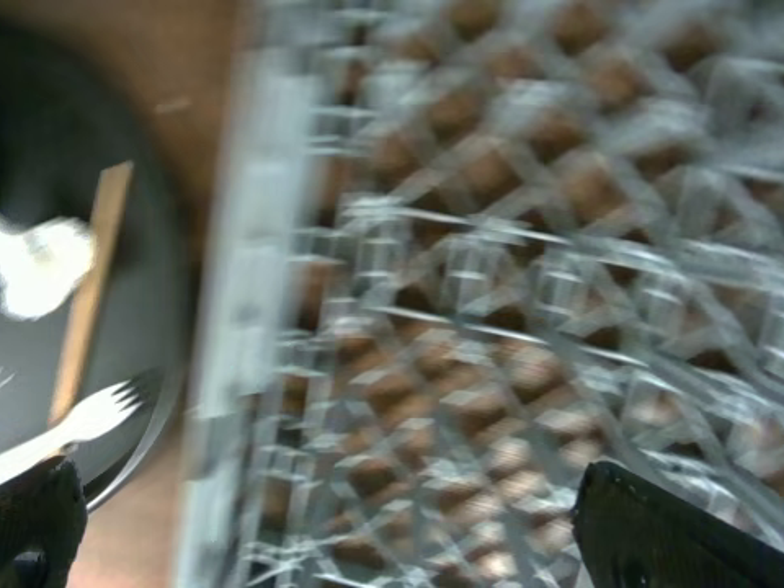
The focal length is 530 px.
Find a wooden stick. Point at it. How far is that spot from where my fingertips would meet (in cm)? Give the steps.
Where the fingertips would meet: at (329, 488), depth ≈ 9.5 cm
Wooden stick: at (111, 193), depth ≈ 33.8 cm
Forward = object depth − fingertip depth = 33.8 − 9.5 = 24.3 cm
Right of the fingertips ≈ -13.9 cm
Down from the fingertips ≈ -9.9 cm
Straight-line distance = √(forward² + right² + down²) = √(24.3² + (-13.9)² + (-9.9)²) = 29.7 cm
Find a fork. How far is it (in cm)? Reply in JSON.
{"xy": [111, 405], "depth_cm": 35.5}
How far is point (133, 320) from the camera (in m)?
0.347
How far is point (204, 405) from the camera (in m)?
0.239
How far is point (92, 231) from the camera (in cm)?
34.2
